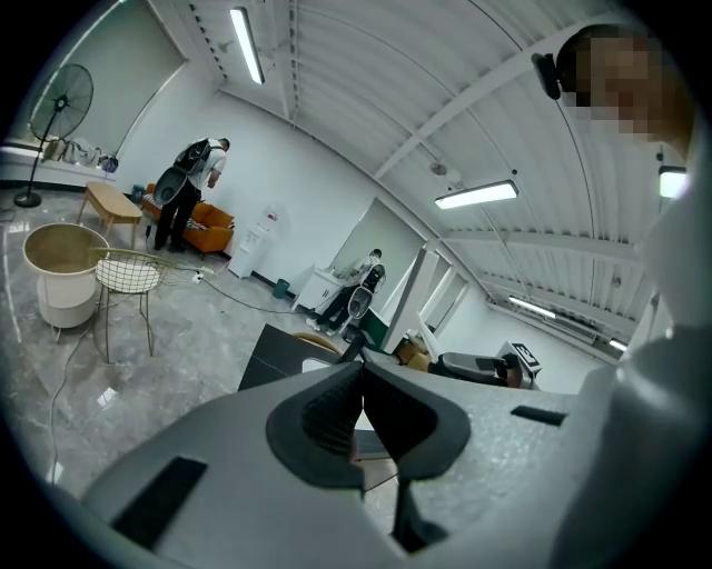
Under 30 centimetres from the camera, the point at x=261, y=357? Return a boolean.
False
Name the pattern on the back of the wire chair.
An open grid
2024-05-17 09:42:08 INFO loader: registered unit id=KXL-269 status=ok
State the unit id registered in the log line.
The registered unit id is KXL-269.
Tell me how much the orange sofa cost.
The photo can't show what the orange sofa cost, so I can't tell.
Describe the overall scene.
This is a tilted fisheye view of a bright indoor room with white walls, a ribbed white ceiling and a shiny grey floor. Two people wearing backpack-like gear stand in the background near a sofa and a white cabinet, and another person with a blurred face is close to the camera at the upper right. A large fan, a small wooden table and a wire chair are on the left, while grey and black gripper parts fill the foreground.
